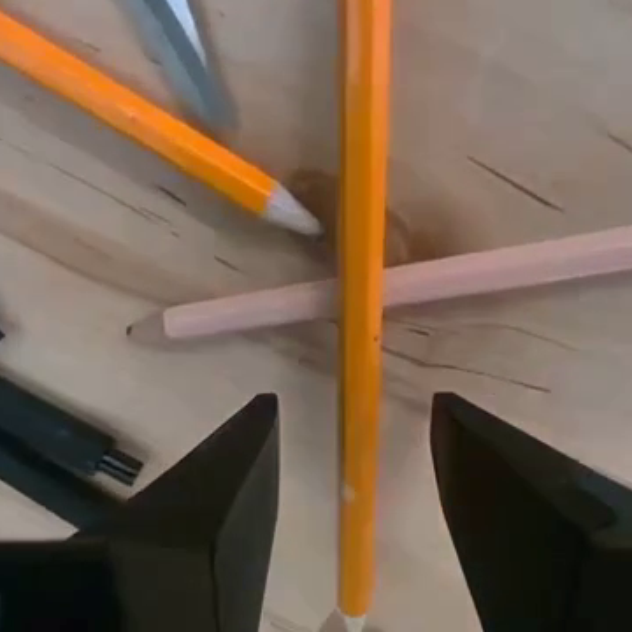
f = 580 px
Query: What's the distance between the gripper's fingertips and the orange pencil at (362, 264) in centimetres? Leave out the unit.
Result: 3
